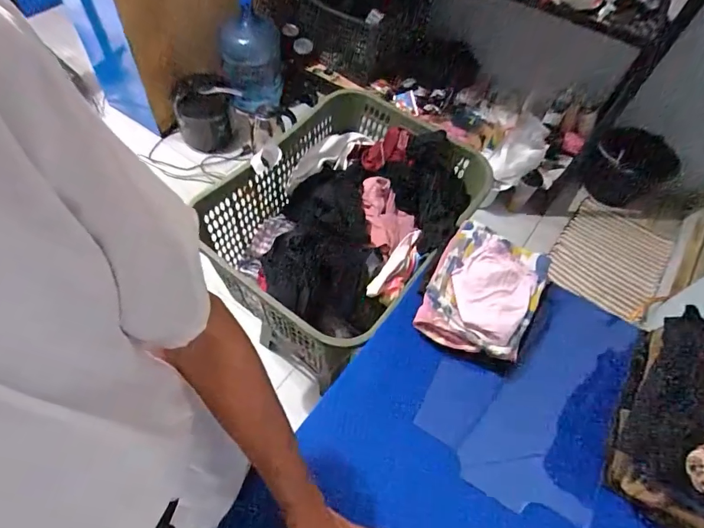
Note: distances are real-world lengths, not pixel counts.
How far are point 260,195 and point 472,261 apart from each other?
1.654 feet

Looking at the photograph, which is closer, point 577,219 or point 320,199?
point 320,199

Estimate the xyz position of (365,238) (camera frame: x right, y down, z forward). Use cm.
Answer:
(2.5, -5.3, 88.5)

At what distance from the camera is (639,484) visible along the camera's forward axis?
522 millimetres

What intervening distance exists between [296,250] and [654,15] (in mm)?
1336

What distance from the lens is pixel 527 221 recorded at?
1771 mm

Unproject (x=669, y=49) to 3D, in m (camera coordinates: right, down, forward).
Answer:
(1.060, -0.719, 1.497)

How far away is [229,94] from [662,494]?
183.0 centimetres

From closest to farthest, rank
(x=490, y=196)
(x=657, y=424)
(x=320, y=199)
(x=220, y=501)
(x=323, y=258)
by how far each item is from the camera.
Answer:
1. (x=220, y=501)
2. (x=657, y=424)
3. (x=323, y=258)
4. (x=320, y=199)
5. (x=490, y=196)

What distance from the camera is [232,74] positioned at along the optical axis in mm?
1873

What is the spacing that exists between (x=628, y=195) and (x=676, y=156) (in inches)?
8.17

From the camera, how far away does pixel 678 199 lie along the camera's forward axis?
1783 mm

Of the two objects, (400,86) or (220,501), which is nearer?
(220,501)

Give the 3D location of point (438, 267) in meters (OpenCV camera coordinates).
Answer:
(0.131, 0.005, 0.661)

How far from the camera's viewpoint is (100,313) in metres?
0.220

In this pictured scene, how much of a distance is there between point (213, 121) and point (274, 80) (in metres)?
0.376

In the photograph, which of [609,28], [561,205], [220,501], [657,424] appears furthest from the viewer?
[561,205]

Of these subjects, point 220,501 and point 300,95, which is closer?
point 220,501

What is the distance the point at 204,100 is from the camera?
1790mm

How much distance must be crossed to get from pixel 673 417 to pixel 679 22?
4.526 feet

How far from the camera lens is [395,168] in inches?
37.91

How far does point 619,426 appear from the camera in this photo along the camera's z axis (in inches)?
22.97

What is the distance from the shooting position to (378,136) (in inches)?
39.87
